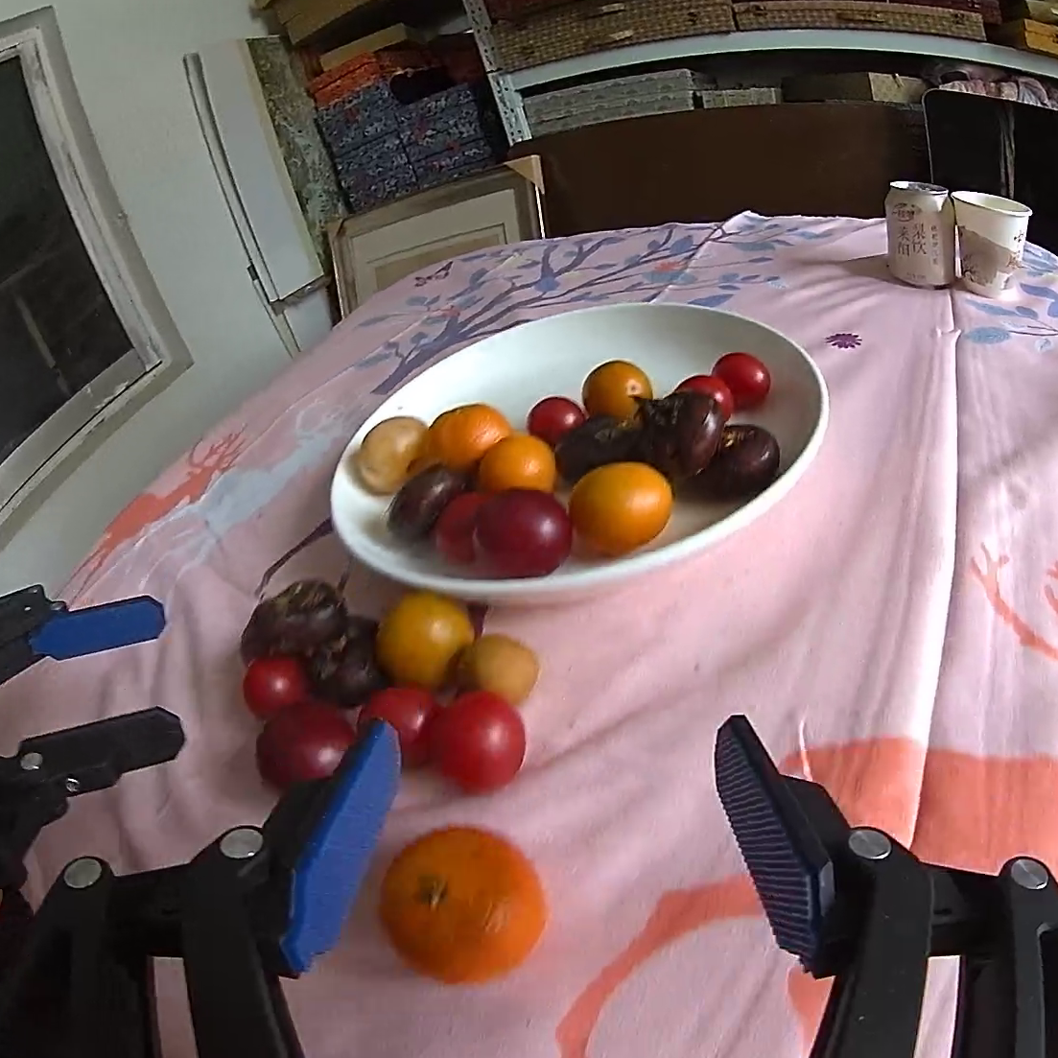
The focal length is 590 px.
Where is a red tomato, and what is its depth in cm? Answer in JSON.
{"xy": [478, 734], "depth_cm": 17.8}
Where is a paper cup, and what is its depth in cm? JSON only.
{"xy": [989, 223], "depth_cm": 31.4}
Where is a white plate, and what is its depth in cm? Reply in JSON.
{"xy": [547, 357], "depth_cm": 37.7}
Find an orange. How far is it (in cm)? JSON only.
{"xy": [461, 903], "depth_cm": 12.8}
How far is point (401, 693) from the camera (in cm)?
19.7
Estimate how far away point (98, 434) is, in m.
1.02
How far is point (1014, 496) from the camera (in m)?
0.21
